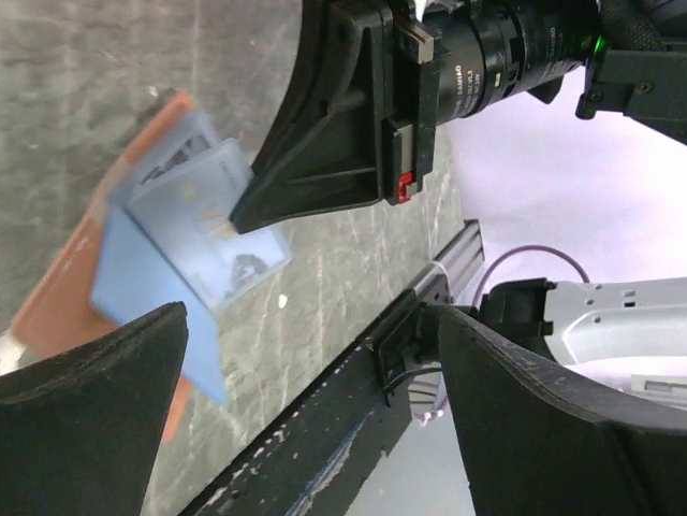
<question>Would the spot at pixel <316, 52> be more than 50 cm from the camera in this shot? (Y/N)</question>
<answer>N</answer>
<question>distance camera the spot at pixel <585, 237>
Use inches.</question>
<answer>Close to 27 in.</answer>
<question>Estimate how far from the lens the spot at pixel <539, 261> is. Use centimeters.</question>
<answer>About 72 cm.</answer>
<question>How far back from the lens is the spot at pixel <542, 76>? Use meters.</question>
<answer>The spot at pixel <542, 76> sits about 0.24 m away.</answer>
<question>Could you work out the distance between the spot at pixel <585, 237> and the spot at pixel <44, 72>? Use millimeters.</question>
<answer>Just about 677 mm.</answer>
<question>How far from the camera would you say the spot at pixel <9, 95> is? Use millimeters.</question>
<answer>About 190 mm from the camera.</answer>
